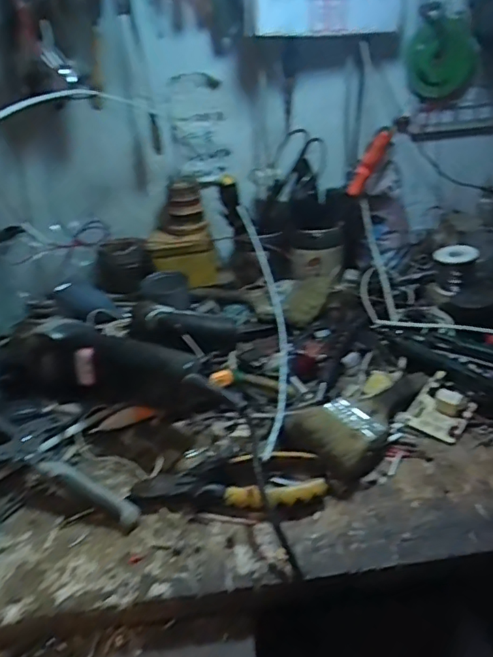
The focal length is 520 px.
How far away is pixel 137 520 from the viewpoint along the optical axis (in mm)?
420

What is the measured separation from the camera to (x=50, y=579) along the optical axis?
1.252 ft

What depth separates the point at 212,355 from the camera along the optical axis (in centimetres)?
61.5

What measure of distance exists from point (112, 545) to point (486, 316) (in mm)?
471

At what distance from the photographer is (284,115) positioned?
2.427ft

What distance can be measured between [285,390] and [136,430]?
6.05 inches

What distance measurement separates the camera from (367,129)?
0.787 meters

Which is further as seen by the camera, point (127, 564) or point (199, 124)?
point (199, 124)

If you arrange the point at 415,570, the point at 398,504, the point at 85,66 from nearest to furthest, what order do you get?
1. the point at 415,570
2. the point at 398,504
3. the point at 85,66

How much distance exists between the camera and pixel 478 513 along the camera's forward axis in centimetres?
40.3

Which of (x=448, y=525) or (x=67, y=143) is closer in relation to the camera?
(x=448, y=525)

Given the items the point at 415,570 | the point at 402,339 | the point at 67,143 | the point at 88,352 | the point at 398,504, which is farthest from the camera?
the point at 67,143

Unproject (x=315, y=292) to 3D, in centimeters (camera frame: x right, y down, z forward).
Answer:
(9.1, -4.8, 69.0)

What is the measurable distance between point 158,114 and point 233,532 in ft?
1.843

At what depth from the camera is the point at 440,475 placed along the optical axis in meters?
0.443

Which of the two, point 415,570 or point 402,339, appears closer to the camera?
point 415,570

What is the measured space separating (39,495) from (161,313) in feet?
0.803

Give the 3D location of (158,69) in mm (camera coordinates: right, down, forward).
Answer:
(-117, -345, 694)

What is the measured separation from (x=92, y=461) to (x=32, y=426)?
0.067m

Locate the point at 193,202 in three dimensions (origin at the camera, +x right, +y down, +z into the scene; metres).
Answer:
(-0.079, -0.187, 0.772)

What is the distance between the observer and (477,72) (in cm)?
71.9

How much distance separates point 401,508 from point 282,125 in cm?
55.1

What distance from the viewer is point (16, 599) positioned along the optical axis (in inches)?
14.52
